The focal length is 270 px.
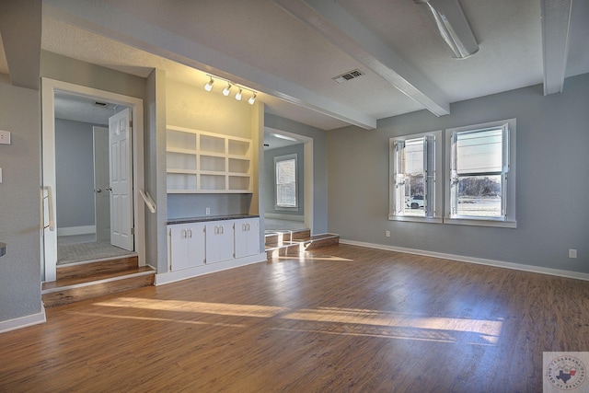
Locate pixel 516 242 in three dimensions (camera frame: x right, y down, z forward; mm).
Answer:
(3478, 720, 4297)

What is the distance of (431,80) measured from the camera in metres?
3.97

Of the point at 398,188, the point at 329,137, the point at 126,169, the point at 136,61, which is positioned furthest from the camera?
the point at 329,137

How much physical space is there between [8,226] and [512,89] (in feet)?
21.5

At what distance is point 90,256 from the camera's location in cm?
361

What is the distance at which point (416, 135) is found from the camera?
17.6 ft

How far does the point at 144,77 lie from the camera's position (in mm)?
3844

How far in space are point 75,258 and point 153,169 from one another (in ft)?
4.84

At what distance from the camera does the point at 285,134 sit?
234 inches

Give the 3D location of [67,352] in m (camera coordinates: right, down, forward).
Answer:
(-1.72, 1.18, 2.09)

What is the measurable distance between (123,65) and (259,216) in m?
2.86

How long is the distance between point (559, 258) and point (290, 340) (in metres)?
4.22

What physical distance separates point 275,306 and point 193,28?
2.92 meters

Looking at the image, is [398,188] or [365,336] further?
[398,188]

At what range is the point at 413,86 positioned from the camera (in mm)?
3627

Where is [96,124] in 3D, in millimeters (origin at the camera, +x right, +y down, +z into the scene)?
(-4588, -1661, 6352)

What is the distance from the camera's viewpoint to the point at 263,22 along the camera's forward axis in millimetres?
2570

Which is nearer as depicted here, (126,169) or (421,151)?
(126,169)

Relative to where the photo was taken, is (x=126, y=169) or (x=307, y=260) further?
(x=307, y=260)

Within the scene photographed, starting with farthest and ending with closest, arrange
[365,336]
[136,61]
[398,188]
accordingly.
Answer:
1. [398,188]
2. [136,61]
3. [365,336]

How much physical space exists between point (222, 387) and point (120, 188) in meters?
3.52

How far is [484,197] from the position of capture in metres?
4.59

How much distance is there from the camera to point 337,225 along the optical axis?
6730mm
